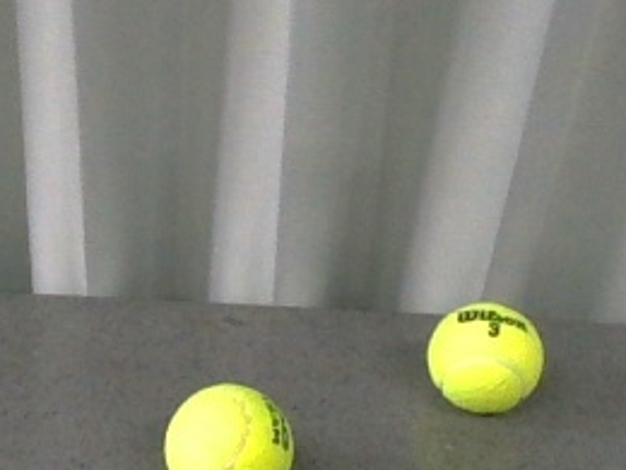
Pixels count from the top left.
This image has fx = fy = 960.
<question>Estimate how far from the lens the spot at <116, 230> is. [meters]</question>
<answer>0.687m</answer>
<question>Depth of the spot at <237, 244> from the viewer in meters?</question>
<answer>0.701m</answer>
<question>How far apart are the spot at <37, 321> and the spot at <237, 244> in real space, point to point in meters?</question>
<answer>0.154m</answer>
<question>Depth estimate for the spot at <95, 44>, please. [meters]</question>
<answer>0.616m</answer>
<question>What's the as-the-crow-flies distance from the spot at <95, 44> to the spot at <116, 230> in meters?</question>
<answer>0.137m</answer>
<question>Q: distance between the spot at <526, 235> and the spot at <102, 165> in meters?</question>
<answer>0.304m</answer>
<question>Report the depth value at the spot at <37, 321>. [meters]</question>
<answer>0.656m</answer>
